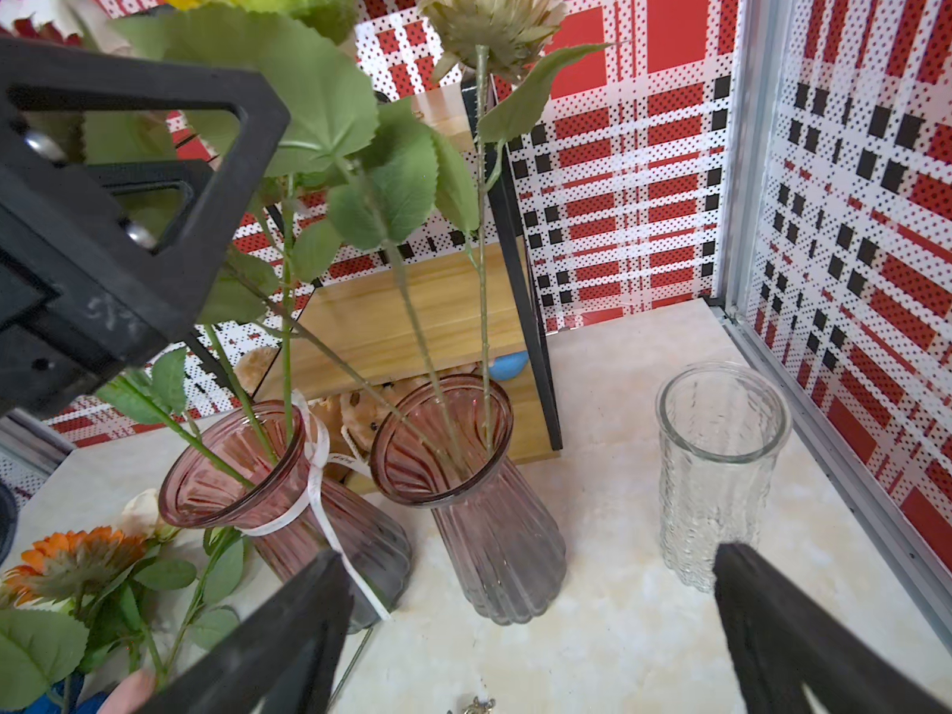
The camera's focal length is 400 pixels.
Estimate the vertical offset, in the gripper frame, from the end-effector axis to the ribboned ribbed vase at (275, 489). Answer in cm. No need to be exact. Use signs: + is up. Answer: -11
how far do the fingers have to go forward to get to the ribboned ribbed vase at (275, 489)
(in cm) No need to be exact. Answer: 14
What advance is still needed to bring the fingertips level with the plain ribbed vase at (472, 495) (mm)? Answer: 110
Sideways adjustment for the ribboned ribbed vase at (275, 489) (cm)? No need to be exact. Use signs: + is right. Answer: -17
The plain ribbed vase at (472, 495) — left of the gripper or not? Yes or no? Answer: yes
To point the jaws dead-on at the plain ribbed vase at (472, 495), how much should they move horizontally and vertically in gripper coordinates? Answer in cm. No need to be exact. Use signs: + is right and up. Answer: (-3, -9)
